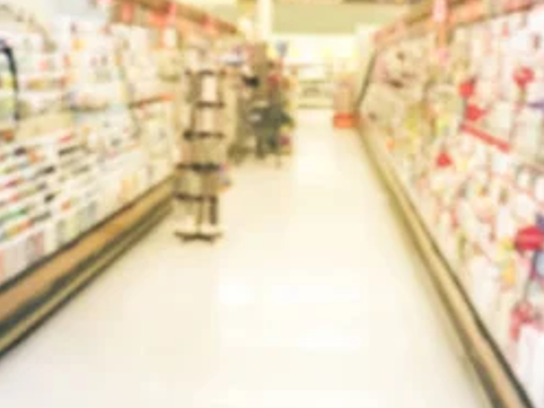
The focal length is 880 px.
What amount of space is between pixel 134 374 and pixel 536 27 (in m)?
2.41

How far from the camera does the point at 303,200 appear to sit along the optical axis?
9546 millimetres

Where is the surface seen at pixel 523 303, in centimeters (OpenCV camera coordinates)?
(100, 40, 347)

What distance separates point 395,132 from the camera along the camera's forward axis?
978 centimetres

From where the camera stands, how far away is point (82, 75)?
5.87 meters

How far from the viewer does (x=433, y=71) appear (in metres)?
6.90

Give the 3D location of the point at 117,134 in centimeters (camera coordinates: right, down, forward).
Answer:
(-123, -55, 703)

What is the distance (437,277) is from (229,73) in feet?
23.0

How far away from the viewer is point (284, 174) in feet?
38.2

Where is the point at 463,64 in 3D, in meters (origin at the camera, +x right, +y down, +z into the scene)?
(1.16, -0.84, 5.31)

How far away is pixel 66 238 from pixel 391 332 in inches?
86.8

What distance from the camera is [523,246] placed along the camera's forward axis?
10.1 ft

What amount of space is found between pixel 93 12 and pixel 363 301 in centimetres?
274

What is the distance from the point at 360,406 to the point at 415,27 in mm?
6107

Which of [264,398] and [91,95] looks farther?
[91,95]

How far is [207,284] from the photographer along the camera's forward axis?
5.98 meters

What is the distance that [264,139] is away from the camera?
13.2 m

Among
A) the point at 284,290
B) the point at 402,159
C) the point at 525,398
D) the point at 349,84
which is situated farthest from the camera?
the point at 349,84

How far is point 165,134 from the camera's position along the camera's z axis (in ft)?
29.5

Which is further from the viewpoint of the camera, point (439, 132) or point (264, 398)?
point (439, 132)

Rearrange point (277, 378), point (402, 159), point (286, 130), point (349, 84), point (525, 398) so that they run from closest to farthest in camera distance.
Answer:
point (525, 398) → point (277, 378) → point (402, 159) → point (286, 130) → point (349, 84)

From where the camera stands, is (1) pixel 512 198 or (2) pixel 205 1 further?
(2) pixel 205 1

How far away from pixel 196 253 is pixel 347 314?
6.60 ft
